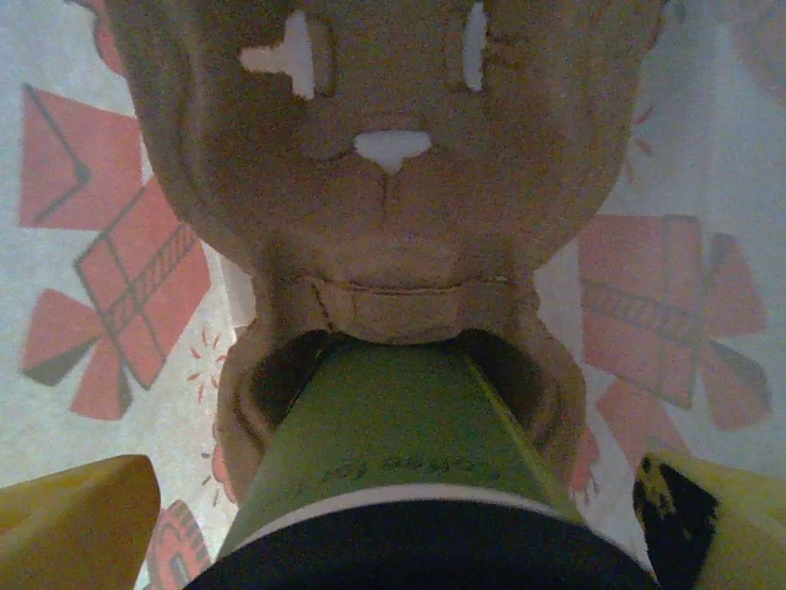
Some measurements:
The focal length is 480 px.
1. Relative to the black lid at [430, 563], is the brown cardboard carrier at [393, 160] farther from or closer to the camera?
Farther
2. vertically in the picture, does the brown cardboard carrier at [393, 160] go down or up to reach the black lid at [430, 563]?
Down
